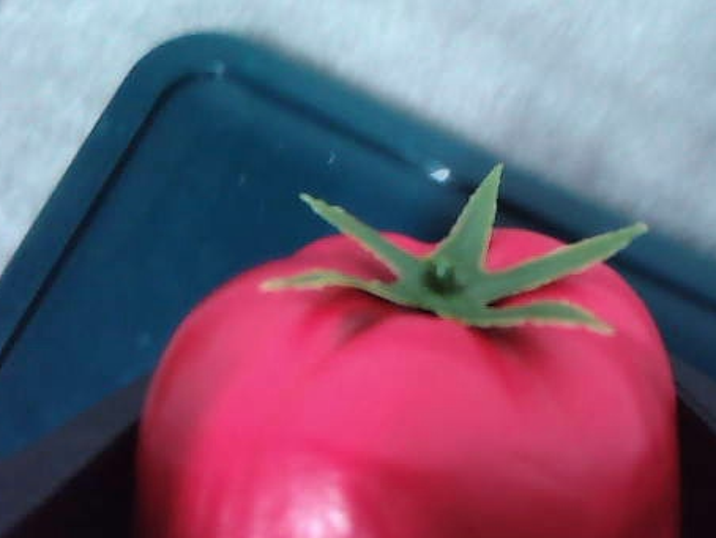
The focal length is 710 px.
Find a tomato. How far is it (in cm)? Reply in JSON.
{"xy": [336, 428], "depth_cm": 6.5}
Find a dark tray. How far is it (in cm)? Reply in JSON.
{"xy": [175, 198], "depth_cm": 18.5}
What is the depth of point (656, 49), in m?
0.18
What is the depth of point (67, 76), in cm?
19.9
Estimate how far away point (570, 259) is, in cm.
9.4
